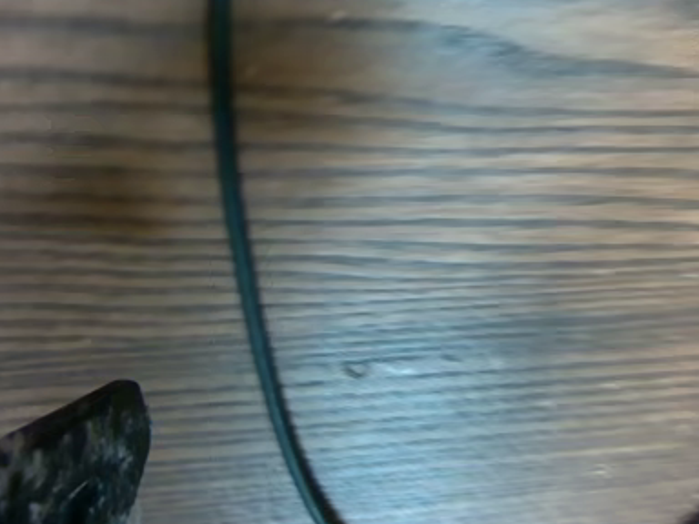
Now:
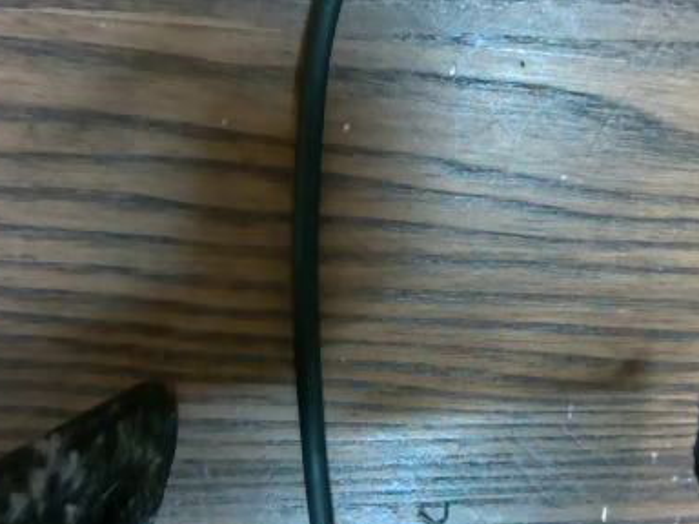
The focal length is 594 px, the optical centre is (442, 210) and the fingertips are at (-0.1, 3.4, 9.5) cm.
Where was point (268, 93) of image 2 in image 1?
[183, 45]
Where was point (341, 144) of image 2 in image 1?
[248, 84]
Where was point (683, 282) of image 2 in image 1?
[548, 180]
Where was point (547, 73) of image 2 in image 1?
[419, 11]
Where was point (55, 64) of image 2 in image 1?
[4, 31]
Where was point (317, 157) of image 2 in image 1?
[229, 96]
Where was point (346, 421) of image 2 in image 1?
[279, 302]
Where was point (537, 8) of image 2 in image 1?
out of view
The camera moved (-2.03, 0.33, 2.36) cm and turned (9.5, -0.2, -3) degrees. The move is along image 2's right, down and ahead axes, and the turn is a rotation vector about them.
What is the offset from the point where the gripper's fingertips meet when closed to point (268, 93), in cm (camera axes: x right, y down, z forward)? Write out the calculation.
Match in image 1: (183, 45)
Lens distortion: small
Without the rotation = (183, 45) rotated by (-9.5, 0.2, 3) degrees = (200, 135)
Parallax in x = 200 - 268 = -68 px
Pixels from centre = 200 - 442 = -242 px
Depth = (focal length * move right - pixels from centre * move ahead) / parallax = (594 * (-2.03) - (-242) * 2.36) / (-68) = (-1205.82 - (-571.12)) / (-68) = -634.7 / (-68) = 9.3 cm
Right of the camera = (x - centre x) * depth / focal length = (268 - 442) * 9.3 / 594 = -2.7 cm
Down from the camera = (y - centre y) * depth / focal length = (93 - 210) * 9.3 / 594 = -1.8 cm
From the fingertips = (right, down, depth) - fingertips = (-2.7, -1.8, 9.3) - (-0.1, 3.4, 9.5) = (-2.6, -5.2, -0.2) cm
Between the fingers? no
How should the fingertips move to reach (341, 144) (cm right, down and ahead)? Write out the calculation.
Match in image 1: (248, 84)
Lens distortion: small
Without the rotation = (248, 84) rotated by (-9.5, 0.2, 3) degrees = (259, 175)
Parallax in x = 259 - 341 = -82 px
Pixels from centre = 259 - 442 = -183 px
Depth = (focal length * move right - pixels from centre * move ahead) / parallax = (594 * (-2.03) - (-183) * 2.36) / (-82) = (-1205.82 - (-431.88)) / (-82) = -773.94 / (-82) = 9.4 cm
Right of the camera = (x - centre x) * depth / focal length = (341 - 442) * 9.4 / 594 = -1.6 cm
Down from the camera = (y - centre y) * depth / focal length = (144 - 210) * 9.4 / 594 = -1.0 cm
From the fingertips = (right, down, depth) - fingertips = (-1.6, -1.0, 9.4) - (-0.1, 3.4, 9.5) = (-1.5, -4.4, -0.1) cm
Between the fingers? no
